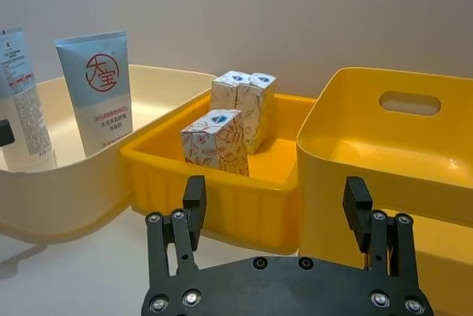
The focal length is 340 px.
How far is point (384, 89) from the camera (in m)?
0.48
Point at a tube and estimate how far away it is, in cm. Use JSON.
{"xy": [94, 59], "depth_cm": 32.7}
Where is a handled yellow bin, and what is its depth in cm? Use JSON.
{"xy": [437, 144], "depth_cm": 47.5}
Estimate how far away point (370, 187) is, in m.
0.22
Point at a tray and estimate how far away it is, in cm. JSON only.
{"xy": [252, 209], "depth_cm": 29.9}
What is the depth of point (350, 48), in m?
0.48
